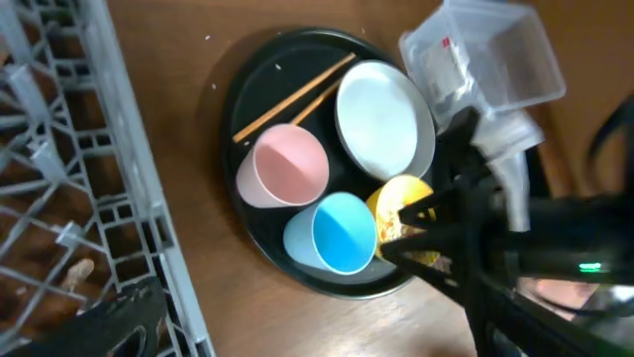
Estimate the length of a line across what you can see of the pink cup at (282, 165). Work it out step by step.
Actual span ≈ 8.4 cm
Opposite edges: (239, 168), (327, 162)
Span in the image = √((327 − 239)² + (168 − 162)²) = 88 px
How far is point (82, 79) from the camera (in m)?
0.283
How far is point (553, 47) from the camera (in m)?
0.768
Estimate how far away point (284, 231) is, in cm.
35.8
